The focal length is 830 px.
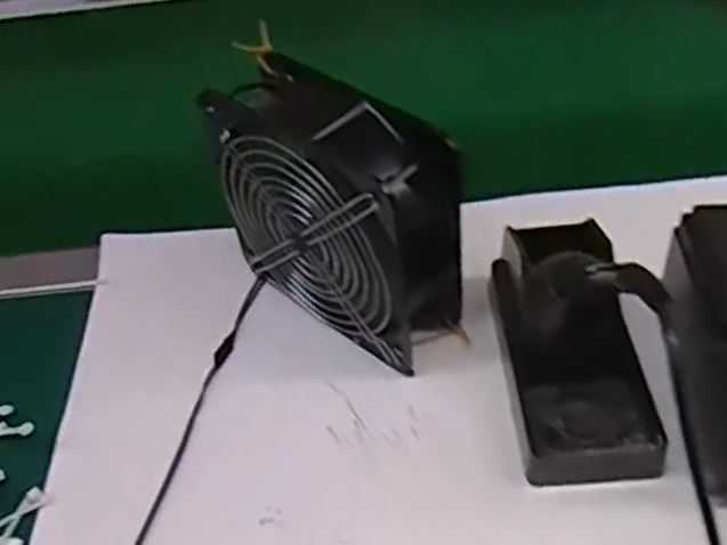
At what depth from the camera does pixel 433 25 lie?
89.8cm

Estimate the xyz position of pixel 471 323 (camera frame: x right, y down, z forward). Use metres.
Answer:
(0.066, 0.031, 0.504)

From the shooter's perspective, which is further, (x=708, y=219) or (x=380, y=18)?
(x=380, y=18)

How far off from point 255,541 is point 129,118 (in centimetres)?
72.6

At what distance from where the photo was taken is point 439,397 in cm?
47.7

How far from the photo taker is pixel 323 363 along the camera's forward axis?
1.620 feet

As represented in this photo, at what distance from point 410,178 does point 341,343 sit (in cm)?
12.7

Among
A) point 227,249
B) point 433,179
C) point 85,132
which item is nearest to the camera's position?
point 433,179

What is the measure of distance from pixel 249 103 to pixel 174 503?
22.4 centimetres

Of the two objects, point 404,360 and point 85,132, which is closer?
point 404,360

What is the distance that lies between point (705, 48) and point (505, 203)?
294 millimetres

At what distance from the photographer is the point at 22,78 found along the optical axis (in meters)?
0.944

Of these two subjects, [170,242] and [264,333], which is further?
[170,242]

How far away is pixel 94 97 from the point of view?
98.7 cm

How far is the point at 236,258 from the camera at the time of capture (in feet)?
1.828

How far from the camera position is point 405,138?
0.438m

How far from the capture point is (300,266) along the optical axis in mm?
486

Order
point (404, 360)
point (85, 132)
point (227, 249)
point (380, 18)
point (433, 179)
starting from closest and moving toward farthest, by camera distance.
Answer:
1. point (433, 179)
2. point (404, 360)
3. point (227, 249)
4. point (380, 18)
5. point (85, 132)

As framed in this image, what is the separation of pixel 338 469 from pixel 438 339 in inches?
4.18

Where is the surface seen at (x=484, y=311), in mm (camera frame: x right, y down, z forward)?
(73, 24, 501)

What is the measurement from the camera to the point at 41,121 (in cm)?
101.3

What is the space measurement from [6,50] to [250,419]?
24.70 inches

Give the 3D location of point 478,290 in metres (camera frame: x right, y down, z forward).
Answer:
(0.070, 0.011, 0.503)
